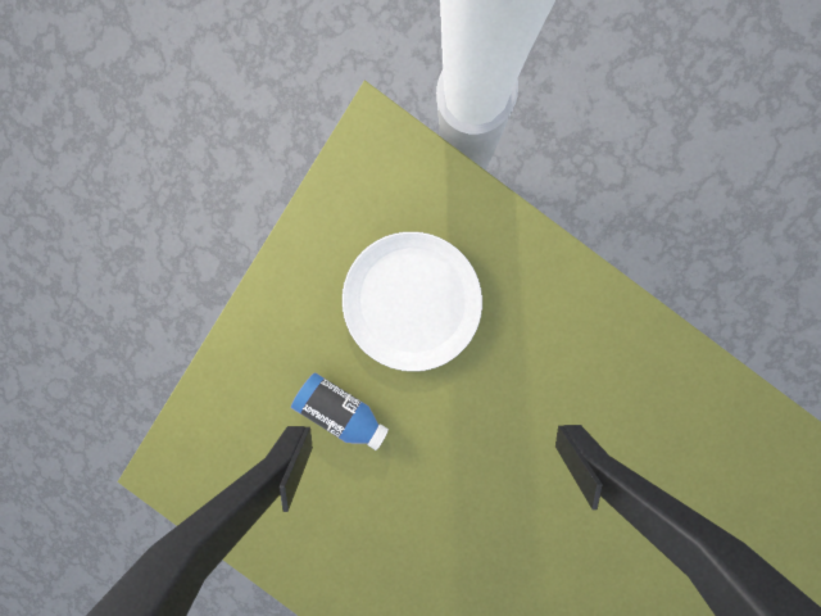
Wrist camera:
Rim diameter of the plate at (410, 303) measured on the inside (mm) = 169
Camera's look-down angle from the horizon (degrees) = 79
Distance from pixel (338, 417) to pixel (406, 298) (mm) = 171
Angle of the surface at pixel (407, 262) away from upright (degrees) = 90
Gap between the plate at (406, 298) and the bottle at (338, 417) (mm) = 61
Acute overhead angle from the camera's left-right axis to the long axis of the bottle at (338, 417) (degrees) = 31
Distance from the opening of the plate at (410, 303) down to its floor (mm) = 17
